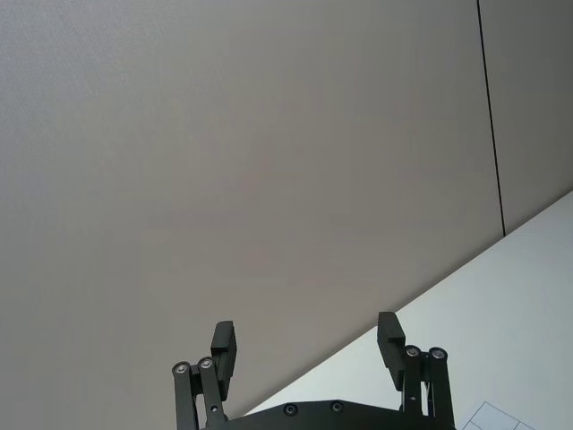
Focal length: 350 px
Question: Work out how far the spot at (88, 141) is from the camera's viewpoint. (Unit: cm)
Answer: Estimated at 24.8 centimetres.

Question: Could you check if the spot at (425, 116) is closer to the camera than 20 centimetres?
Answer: No.

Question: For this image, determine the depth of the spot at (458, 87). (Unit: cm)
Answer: 43.6 centimetres from the camera.

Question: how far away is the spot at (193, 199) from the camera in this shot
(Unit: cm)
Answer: Close to 29.5 centimetres.

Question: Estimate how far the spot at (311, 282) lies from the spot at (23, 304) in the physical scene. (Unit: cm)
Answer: 25.3 centimetres or so.

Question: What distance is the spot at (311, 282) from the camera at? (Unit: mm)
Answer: Looks like 382 millimetres.

